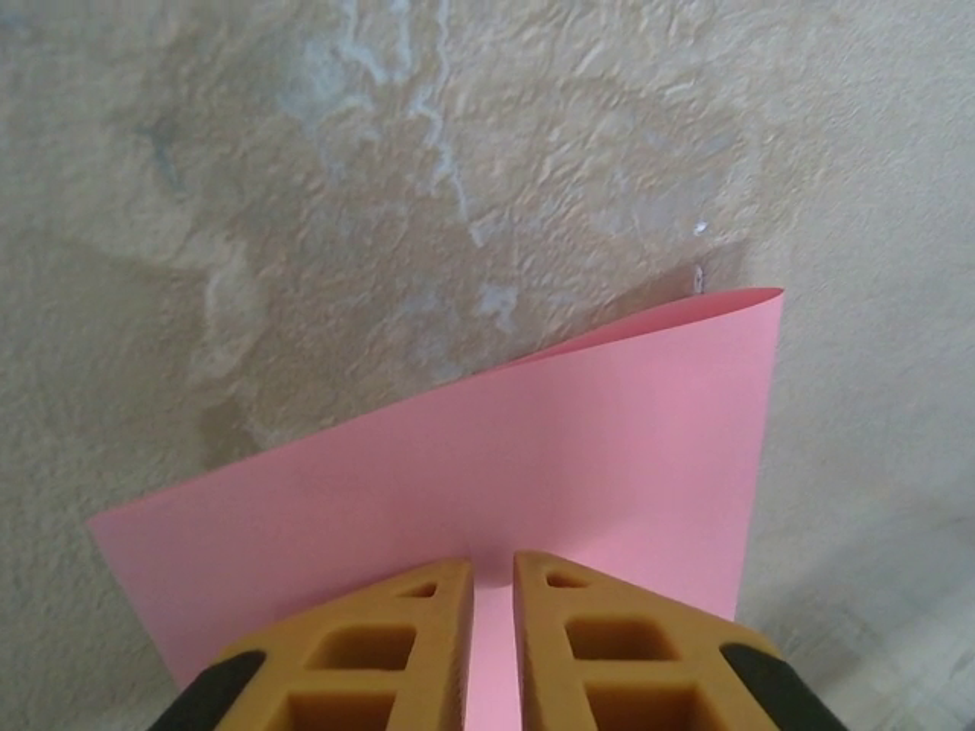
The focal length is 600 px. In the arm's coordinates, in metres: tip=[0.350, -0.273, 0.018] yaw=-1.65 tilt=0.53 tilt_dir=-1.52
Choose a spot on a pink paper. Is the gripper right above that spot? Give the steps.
Pink paper: at (604, 453)
Going straight down, the gripper lands at: (486, 578)
Offset right in the picture ≈ 0.022 m
Offset up in the picture ≈ 0.017 m
Picture right, in the arm's axes = (cos(yaw), sin(yaw)) = (cos(-1.65), sin(-1.65)) = (-0.079, -0.997)
Picture up, in the arm's axes = (-sin(yaw), cos(yaw)) = (0.997, -0.079)
Move = offset right · picture right + offset up · picture up = 0.022 · (-0.079, -0.997) + 0.017 · (0.997, -0.079) = (0.015, -0.023) m
New position = tip + move = (0.350, -0.273) + (0.015, -0.023) = (0.365, -0.296) m
Distance to move = √(0.015² + (-0.023)²) = 0.027 m
Lined up (within 0.02 m)? 0.027 ≥ 0.02, so no
